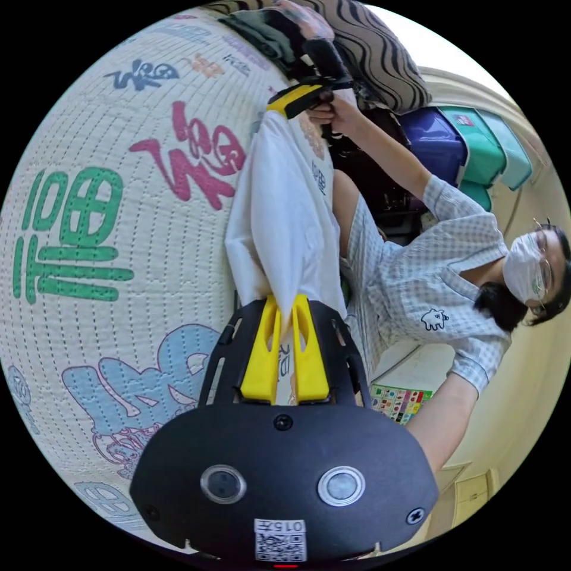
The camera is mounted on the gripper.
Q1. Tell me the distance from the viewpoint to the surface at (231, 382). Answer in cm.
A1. 6.3

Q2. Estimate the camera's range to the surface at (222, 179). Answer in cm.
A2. 10.1

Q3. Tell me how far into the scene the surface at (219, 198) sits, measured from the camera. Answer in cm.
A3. 10.2

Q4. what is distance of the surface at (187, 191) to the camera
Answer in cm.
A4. 8.1

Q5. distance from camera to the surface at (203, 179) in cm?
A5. 8.9

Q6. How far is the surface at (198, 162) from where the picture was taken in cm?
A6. 8.3

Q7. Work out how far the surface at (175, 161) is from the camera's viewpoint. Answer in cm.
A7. 6.9

